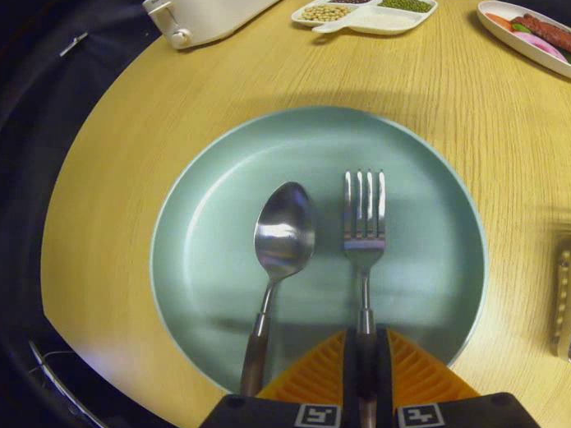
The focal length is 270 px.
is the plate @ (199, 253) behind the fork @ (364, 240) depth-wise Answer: Yes
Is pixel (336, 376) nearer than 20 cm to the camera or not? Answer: Yes
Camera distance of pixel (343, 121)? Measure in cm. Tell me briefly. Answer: Approximately 16.1 cm.
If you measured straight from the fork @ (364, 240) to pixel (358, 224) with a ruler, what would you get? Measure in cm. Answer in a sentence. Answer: They're about 1.1 cm apart.
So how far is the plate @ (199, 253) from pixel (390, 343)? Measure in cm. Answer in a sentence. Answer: The distance is about 13.4 cm.
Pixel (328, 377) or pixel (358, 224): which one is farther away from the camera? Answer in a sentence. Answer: Pixel (358, 224) sits farther back.
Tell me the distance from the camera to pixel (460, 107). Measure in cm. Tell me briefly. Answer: Approximately 15.9 cm.
